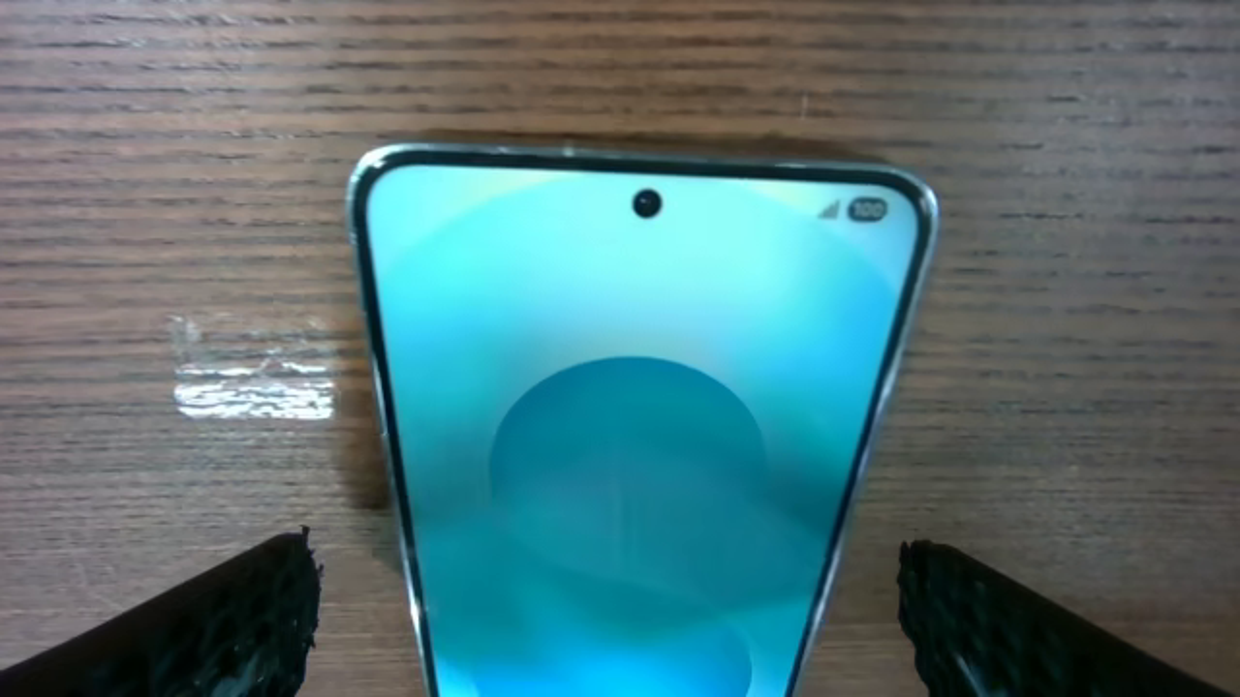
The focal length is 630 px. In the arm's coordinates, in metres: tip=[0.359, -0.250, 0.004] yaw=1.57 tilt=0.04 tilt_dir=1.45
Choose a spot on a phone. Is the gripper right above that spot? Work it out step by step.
Phone: at (640, 308)
Where the gripper would land: (613, 533)
Offset right in the image ≈ 0.004 m
Offset up in the image ≈ 0.040 m
Image right, in the arm's axes = (cos(yaw), sin(yaw)) = (cos(1.57), sin(1.57)) = (0.001, 1.000)
Image up, in the arm's axes = (-sin(yaw), cos(yaw)) = (-1.000, 0.001)
Move = offset right · image right + offset up · image up = 0.004 · (0.001, 1.000) + 0.040 · (-1.000, 0.001) = (-0.040, 0.004) m
New position = tip + move = (0.359, -0.250) + (-0.040, 0.004) = (0.319, -0.246) m
Length of the move = √((-0.040)² + 0.004²) = 0.040 m
Lined up (within 0.02 m)? 0.040 ≥ 0.02, so no
